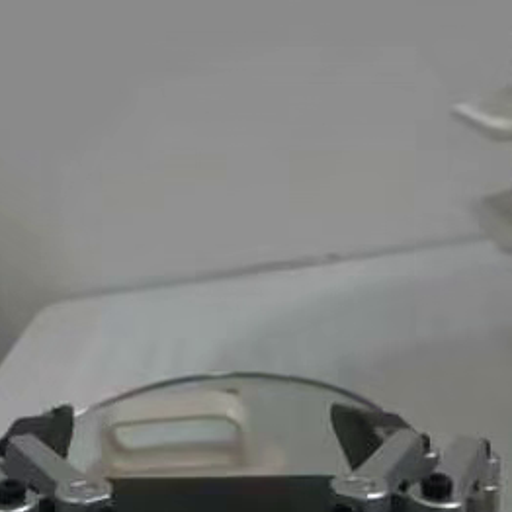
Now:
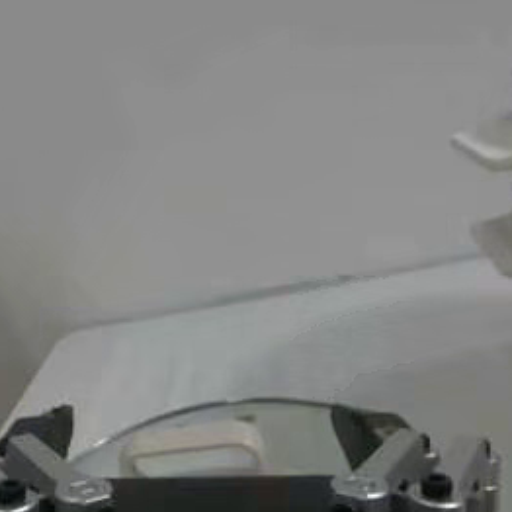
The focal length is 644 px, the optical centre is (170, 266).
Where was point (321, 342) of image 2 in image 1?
[307, 320]
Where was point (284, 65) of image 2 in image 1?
[281, 36]
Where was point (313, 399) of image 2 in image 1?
[299, 375]
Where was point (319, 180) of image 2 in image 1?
[312, 156]
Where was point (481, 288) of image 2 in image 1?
[470, 271]
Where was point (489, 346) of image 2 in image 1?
[477, 328]
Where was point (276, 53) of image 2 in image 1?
[274, 23]
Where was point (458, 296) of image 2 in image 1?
[446, 278]
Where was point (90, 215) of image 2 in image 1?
[77, 183]
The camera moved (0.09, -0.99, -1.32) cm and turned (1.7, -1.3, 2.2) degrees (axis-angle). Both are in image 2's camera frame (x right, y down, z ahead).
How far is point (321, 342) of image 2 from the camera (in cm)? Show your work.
In image 1: (307, 320)
Lens distortion: small
Without the rotation = (307, 320) rotated by (-1.7, 1.3, -2.2) degrees = (325, 334)
Parallax in y = 334 - 342 = -8 px, too small to triangulate
Estimated depth ≈ 58.9 cm
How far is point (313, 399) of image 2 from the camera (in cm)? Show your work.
In image 1: (299, 375)
Lens distortion: small
Without the rotation = (299, 375) rotated by (-1.7, 1.3, -2.2) degrees = (320, 390)
Parallax in y = 390 - 399 = -9 px, too small to triangulate
Estimated depth ≈ 50.1 cm
